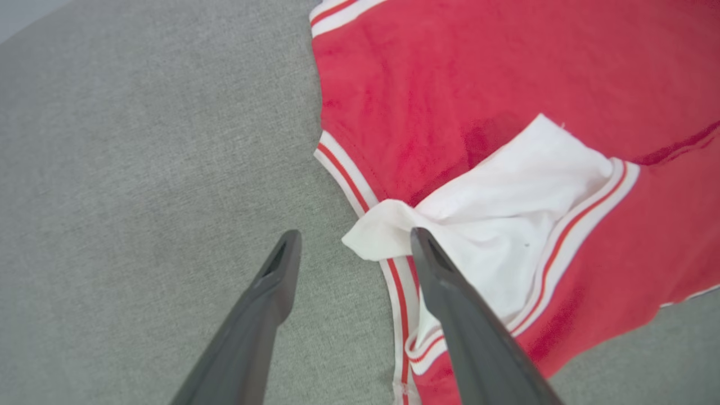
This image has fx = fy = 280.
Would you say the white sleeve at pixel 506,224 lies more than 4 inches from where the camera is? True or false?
true
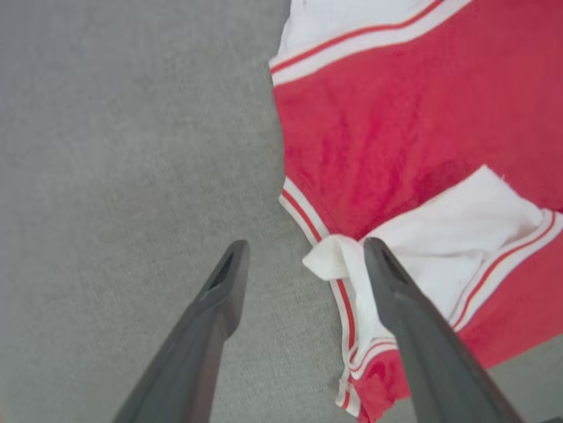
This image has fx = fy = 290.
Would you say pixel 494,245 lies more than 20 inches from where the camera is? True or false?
false
